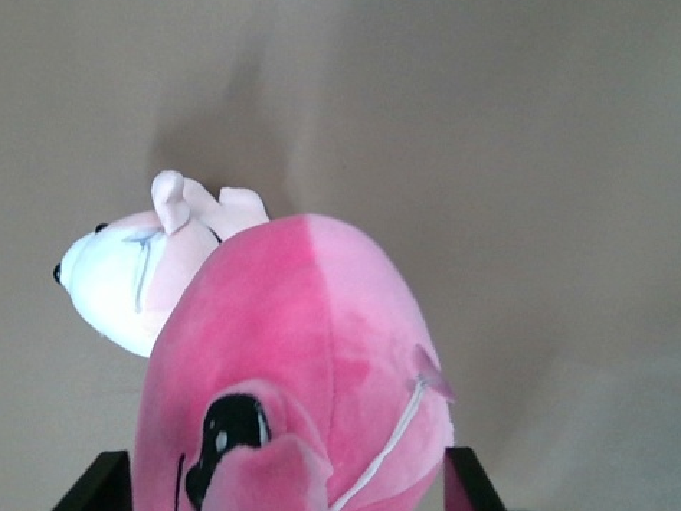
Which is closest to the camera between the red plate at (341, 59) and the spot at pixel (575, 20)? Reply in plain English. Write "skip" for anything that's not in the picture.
skip
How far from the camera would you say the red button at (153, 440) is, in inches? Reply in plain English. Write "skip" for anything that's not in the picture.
skip
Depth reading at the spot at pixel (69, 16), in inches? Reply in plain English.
Measured from the camera, the spot at pixel (69, 16) is 17.6in away.
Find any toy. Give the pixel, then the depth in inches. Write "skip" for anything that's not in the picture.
(292, 341), 5.9in
